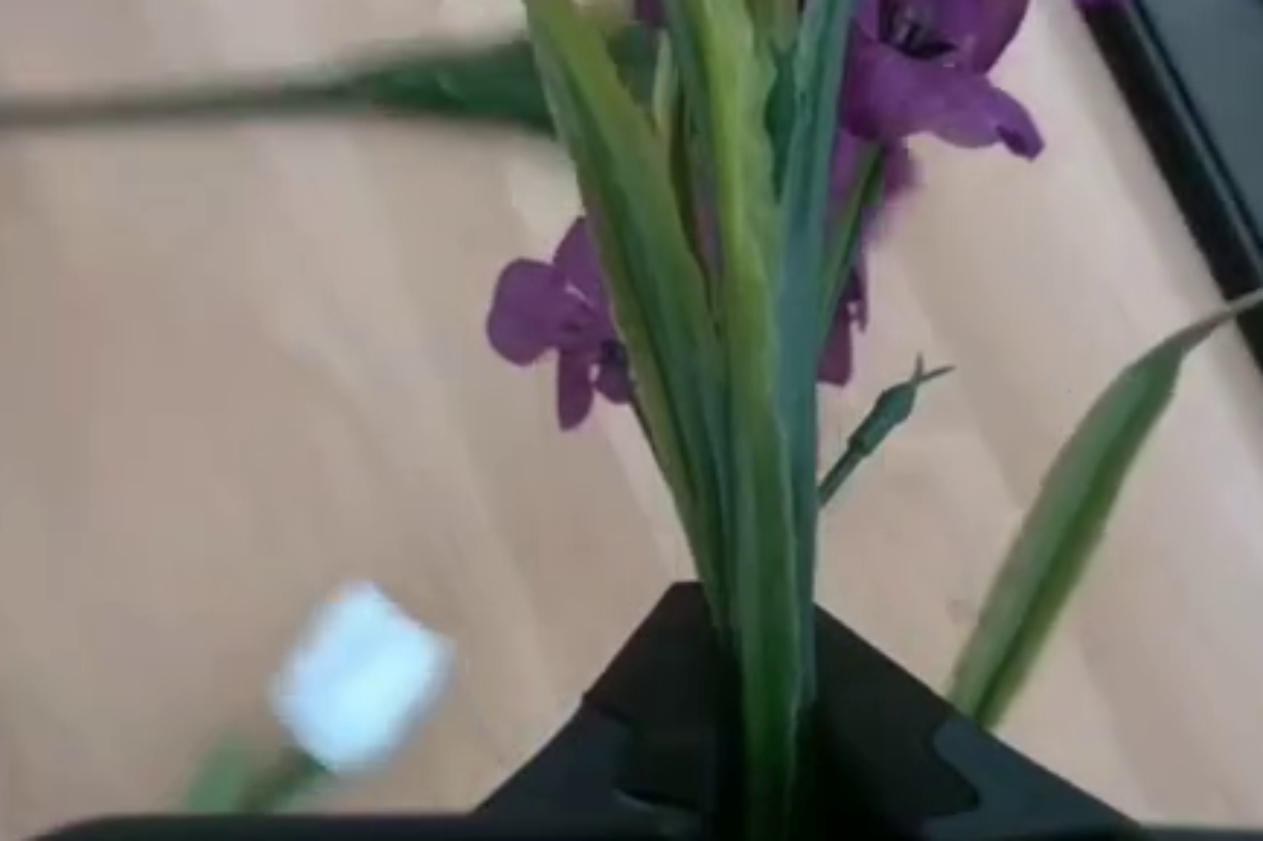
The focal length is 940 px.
From the image, the width of the white tulip bud at pixel column 365, row 673 is estimated at 3.8 centimeters.
In this image, the depth of the white tulip bud at pixel column 365, row 673 is roughly 24.5 centimeters.
